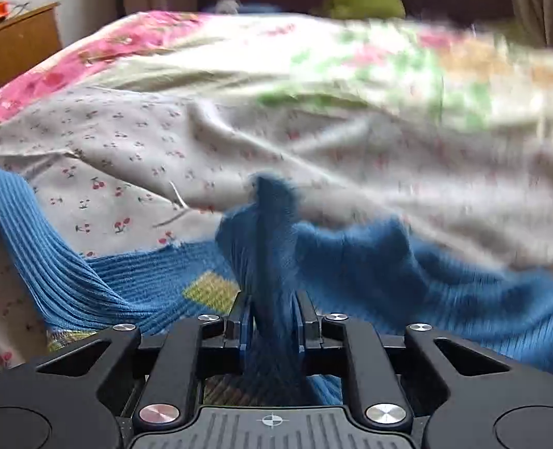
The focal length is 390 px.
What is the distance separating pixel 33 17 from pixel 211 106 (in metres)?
1.14

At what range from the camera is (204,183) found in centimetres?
33.8

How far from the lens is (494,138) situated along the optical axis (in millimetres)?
363

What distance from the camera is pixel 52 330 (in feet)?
0.64

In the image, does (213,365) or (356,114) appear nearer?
(213,365)

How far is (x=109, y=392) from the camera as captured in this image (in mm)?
63

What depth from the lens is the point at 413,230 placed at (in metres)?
0.26

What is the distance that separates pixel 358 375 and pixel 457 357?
0.086 ft

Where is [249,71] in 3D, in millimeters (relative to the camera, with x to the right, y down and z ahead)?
(-40, -228, 547)

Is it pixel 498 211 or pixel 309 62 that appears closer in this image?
pixel 498 211

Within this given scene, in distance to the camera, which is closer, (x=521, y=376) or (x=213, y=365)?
(x=521, y=376)

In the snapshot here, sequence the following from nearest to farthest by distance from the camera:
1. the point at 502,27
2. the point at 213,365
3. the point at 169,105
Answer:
the point at 213,365
the point at 169,105
the point at 502,27

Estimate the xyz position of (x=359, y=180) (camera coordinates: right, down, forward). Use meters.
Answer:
(0.075, -0.039, 0.340)

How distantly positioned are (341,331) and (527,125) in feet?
1.40

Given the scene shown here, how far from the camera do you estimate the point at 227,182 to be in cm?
33.0

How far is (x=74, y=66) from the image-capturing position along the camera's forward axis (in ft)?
2.49

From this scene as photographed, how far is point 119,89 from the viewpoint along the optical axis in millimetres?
499

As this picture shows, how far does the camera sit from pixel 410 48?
660 mm

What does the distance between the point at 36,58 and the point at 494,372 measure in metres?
1.50

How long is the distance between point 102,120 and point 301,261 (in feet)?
1.02

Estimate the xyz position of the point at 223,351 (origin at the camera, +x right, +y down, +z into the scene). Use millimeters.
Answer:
(-12, 29, 86)

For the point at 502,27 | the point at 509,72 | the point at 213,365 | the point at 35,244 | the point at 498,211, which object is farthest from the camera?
the point at 502,27

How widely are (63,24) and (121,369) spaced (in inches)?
86.55
